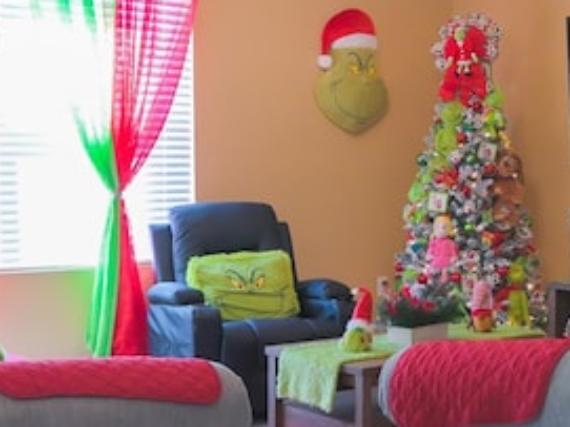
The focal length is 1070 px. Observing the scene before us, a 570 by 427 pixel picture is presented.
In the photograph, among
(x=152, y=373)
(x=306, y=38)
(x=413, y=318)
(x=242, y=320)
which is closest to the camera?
(x=152, y=373)

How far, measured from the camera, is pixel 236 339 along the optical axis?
16.0ft

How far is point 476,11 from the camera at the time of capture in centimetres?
668

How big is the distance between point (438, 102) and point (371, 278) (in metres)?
1.15

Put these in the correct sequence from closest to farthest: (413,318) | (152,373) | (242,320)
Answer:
(152,373) → (413,318) → (242,320)

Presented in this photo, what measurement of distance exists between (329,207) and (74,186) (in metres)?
1.57

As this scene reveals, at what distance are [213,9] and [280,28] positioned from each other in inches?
17.1

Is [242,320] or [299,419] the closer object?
[299,419]

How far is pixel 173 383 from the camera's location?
2.67 m

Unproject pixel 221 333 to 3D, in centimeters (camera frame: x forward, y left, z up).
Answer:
(486, 28, -54)

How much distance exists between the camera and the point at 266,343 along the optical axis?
4.88 metres

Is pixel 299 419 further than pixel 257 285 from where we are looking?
No

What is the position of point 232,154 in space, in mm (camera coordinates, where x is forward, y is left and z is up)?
(5935, 281, 318)

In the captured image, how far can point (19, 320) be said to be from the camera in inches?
208

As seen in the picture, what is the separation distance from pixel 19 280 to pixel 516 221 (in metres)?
2.68

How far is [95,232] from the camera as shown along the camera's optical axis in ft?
18.0

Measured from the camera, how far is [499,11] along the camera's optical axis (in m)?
6.52

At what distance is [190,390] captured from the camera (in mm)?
2682

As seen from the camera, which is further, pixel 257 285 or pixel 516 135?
pixel 516 135

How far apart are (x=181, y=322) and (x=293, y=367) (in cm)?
96

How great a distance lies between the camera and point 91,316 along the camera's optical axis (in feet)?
17.9

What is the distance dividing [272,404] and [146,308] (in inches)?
55.8

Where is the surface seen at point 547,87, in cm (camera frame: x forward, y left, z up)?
(624, -154, 74)
